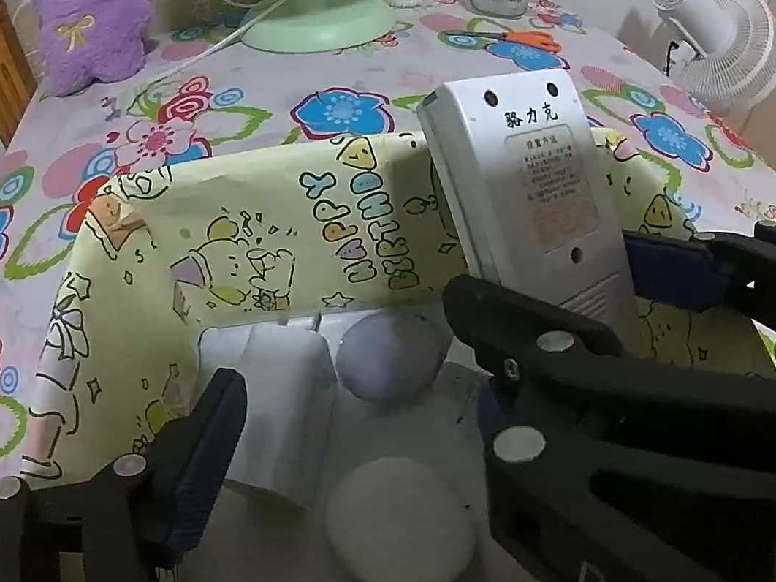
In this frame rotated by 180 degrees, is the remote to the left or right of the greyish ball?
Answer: Left.
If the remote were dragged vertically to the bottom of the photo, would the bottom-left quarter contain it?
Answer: No.
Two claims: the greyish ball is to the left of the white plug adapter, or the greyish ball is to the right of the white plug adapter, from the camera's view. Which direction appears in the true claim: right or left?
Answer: Right.
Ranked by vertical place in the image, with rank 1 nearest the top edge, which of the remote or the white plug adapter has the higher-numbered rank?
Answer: The white plug adapter.
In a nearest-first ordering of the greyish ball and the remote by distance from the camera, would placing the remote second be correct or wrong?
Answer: Wrong.
